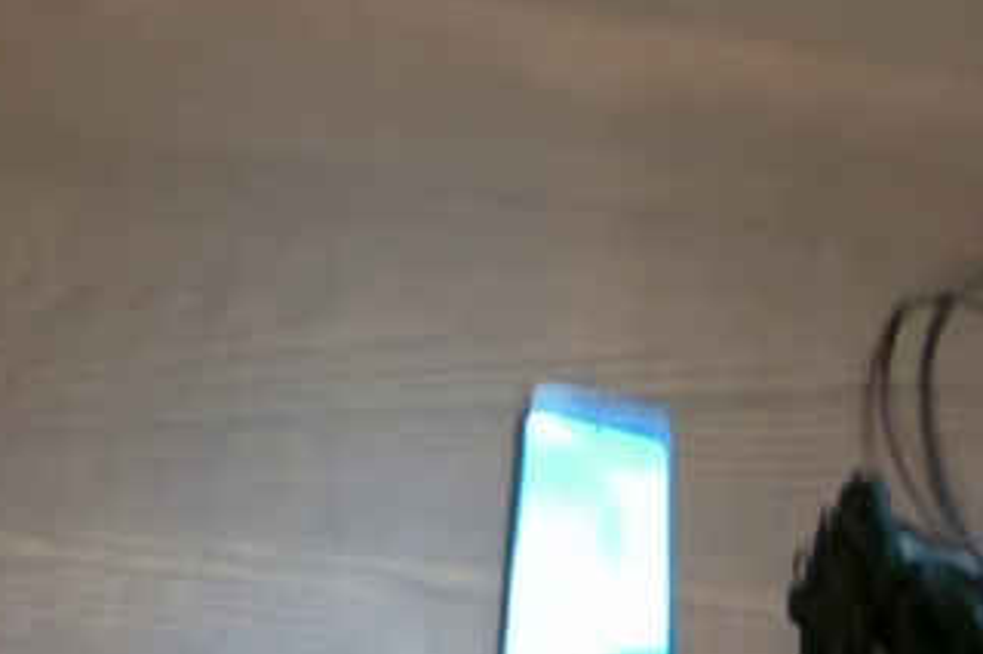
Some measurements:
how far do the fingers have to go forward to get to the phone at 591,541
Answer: 26.9 centimeters forward.
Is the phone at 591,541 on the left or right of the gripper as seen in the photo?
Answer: Right.
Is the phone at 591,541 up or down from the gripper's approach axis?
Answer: Down.
